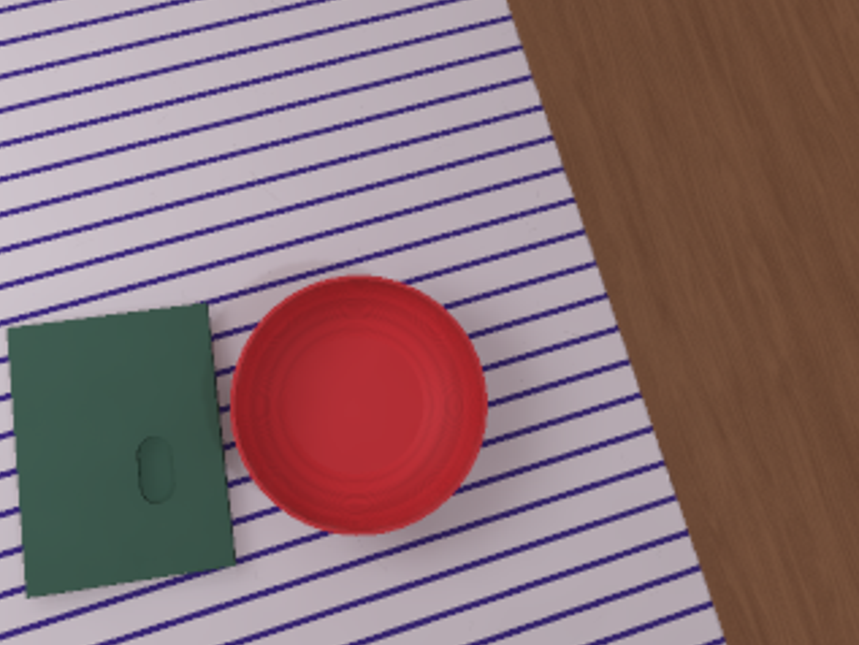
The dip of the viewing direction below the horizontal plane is 79 deg.
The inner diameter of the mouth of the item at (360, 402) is 0.137 meters.
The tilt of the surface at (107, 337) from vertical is 90 deg.
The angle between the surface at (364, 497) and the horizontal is 36 deg.
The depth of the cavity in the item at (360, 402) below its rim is 0.039 meters.
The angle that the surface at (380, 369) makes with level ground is 0 deg.
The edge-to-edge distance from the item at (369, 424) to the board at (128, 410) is 0.019 meters.
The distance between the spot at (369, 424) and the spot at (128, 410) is 0.140 meters.
